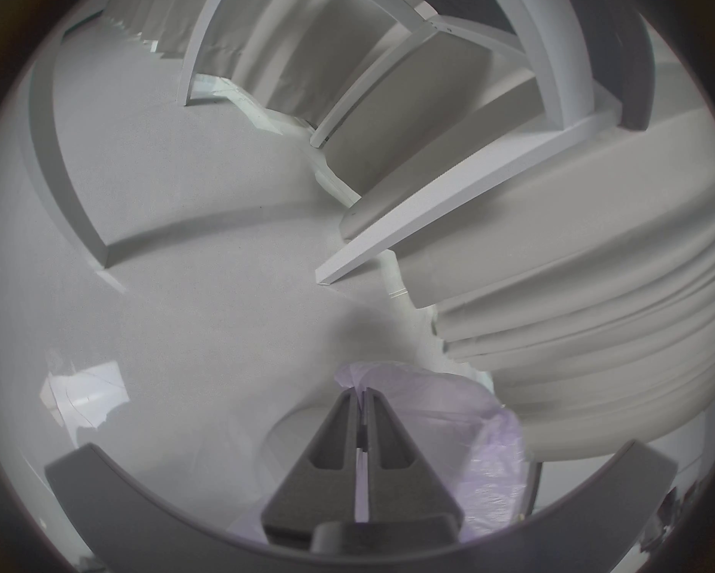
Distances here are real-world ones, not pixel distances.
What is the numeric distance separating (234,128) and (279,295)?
0.37 m

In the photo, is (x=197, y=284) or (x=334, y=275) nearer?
(x=197, y=284)

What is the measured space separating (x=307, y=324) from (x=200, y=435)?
0.689 ft

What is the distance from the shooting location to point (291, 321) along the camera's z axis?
11.09 inches

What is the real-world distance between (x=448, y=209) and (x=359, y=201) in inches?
8.22

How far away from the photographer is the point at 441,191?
159 millimetres

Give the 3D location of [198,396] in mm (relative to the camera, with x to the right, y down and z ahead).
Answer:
(-186, 128, 172)

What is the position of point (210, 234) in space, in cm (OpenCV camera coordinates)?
(-21.0, -7.5, 23.7)

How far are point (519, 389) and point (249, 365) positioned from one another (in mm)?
868

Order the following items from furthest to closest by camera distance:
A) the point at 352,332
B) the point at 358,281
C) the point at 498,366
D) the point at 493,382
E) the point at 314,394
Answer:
the point at 493,382
the point at 498,366
the point at 358,281
the point at 352,332
the point at 314,394

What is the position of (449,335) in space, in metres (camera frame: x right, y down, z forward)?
(0.230, 0.121, 0.460)

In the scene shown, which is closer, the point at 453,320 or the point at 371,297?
the point at 371,297

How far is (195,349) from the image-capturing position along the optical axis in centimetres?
18.9

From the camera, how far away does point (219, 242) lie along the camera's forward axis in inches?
9.58

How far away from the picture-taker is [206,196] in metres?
0.24

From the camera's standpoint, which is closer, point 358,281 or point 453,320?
point 358,281

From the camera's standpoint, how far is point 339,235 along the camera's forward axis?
1.315ft

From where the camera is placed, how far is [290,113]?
14.49 inches

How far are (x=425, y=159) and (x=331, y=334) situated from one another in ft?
0.99

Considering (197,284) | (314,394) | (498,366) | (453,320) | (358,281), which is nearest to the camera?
(197,284)

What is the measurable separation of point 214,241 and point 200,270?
47 mm

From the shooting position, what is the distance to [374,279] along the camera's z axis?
1.393ft

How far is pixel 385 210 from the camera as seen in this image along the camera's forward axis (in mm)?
298
